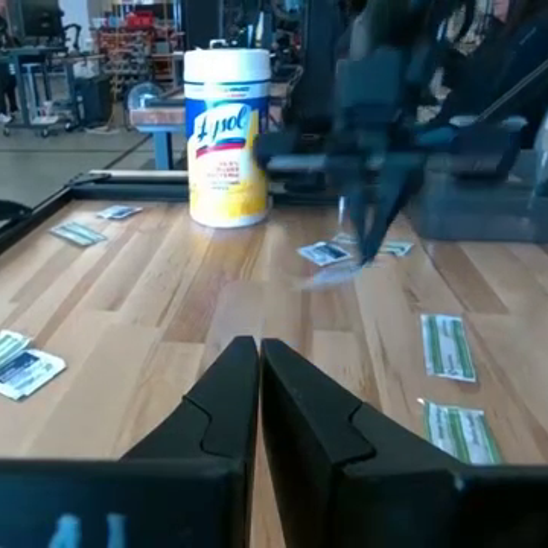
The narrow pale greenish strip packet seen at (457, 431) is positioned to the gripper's right.
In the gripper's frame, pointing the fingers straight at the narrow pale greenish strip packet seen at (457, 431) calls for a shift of 141 mm right and 143 mm down.
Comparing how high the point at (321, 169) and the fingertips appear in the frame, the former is higher.
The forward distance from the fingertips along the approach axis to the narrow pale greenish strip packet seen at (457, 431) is 166 mm.
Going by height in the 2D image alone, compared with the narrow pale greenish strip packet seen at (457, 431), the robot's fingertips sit higher.
